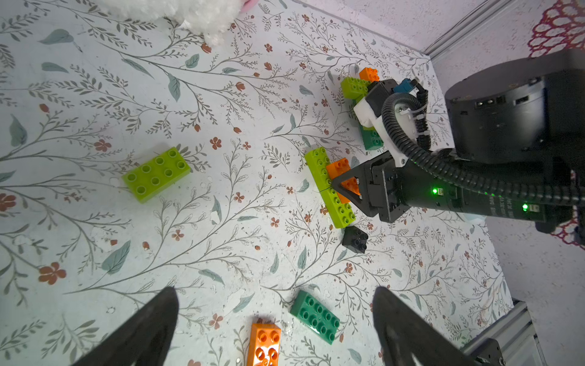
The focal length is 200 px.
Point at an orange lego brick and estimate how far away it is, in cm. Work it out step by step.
Position in the image: (263, 351)
Edge pixels: (249, 344), (279, 346)
Apparent size = sqrt((279 - 249)^2 + (346 - 344)^2) = 30 px
True size ≈ 3.6 cm
Depth = focal length * true size / apparent size = 200 * 3.6 / 30 = 24.0 cm
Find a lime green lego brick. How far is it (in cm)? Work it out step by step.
Position in the image: (147, 181)
Edge pixels: (148, 161), (165, 188)
Apparent size = sqrt((165 - 148)^2 + (188 - 161)^2) = 32 px
True size ≈ 3.4 cm
Depth = focal length * true size / apparent size = 200 * 3.4 / 32 = 21.2 cm
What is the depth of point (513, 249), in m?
0.562
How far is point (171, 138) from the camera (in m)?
0.269
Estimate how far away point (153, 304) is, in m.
0.081
